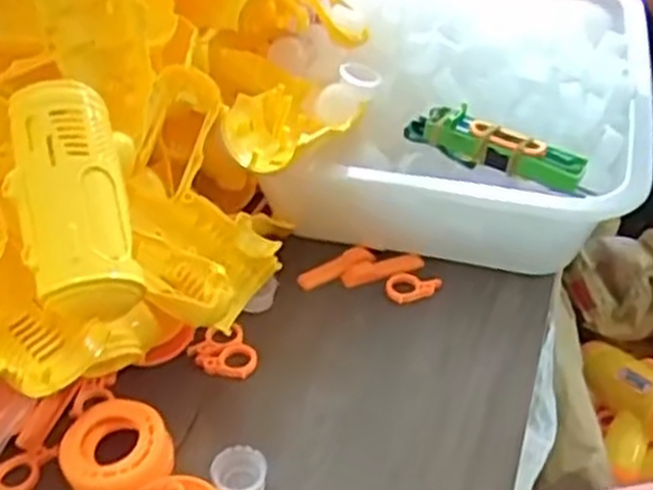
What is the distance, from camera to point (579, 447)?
655mm

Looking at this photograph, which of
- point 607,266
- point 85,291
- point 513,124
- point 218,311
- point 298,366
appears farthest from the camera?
point 607,266

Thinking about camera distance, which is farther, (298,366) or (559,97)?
(559,97)

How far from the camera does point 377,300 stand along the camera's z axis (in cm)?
57.0

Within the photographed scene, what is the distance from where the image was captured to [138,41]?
513 millimetres

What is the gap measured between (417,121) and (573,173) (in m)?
0.113

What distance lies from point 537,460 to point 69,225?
0.393 m

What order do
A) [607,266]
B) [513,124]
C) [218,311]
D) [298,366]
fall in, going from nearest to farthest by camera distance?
[218,311]
[298,366]
[513,124]
[607,266]

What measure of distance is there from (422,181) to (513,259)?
9.4cm

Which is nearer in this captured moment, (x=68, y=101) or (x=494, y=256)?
(x=68, y=101)

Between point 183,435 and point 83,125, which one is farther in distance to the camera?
point 183,435

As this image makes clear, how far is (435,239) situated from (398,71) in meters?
0.127

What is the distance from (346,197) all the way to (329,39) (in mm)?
132

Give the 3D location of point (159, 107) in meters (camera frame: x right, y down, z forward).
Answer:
(-0.102, -0.084, 0.501)

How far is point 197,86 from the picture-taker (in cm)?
51.1

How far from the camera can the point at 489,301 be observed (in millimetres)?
579

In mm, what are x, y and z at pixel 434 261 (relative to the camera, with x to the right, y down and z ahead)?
(78, 12, 591)

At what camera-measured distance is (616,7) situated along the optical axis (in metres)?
0.766

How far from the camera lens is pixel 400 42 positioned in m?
0.607

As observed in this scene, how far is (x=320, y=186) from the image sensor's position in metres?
0.563

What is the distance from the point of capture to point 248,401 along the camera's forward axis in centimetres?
50.0

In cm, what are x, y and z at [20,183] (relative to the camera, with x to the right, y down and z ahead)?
(-15.8, -3.2, 42.3)

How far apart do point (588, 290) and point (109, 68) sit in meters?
0.534
